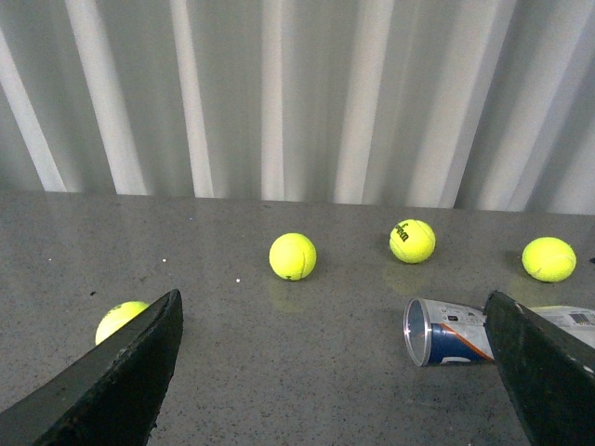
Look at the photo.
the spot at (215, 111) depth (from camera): 65.8 centimetres
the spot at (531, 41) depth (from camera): 59.6 centimetres
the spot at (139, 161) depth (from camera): 71.8 centimetres
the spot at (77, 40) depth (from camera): 59.2 centimetres
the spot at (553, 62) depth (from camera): 59.5 centimetres
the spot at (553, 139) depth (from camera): 66.9 centimetres
